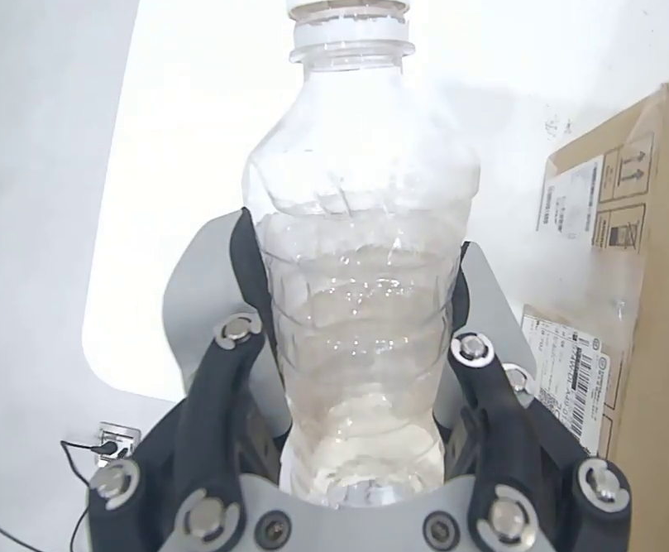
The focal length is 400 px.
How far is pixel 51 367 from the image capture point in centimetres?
106.8

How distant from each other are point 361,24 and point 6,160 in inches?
51.93

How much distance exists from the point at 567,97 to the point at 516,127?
0.05 m

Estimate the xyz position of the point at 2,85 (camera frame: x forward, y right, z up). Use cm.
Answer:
(103.6, -89.8, 50.9)

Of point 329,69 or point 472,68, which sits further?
point 472,68

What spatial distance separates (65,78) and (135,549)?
1.30 m

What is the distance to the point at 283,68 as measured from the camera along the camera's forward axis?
0.36 m

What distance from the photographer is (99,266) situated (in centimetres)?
39.1

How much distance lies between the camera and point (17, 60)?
102.9 cm

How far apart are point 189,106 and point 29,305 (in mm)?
993

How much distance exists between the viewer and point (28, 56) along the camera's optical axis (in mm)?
1026

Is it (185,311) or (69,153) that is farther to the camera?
(69,153)

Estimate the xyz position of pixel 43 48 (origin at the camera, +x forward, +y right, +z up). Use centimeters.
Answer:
(102.1, -77.9, 60.4)

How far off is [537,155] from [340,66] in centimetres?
30.8

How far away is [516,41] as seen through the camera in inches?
13.10

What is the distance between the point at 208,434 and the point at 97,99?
3.981 ft

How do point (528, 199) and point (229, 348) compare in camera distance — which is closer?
point (229, 348)

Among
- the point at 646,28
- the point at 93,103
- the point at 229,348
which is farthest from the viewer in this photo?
the point at 93,103

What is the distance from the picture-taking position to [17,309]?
1070 mm

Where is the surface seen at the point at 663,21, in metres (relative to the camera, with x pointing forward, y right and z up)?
(0.312, 0.301, 0.232)

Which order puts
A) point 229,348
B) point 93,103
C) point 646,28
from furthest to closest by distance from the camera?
point 93,103, point 646,28, point 229,348

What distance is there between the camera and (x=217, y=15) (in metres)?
0.36

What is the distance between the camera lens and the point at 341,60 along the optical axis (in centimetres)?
9.5
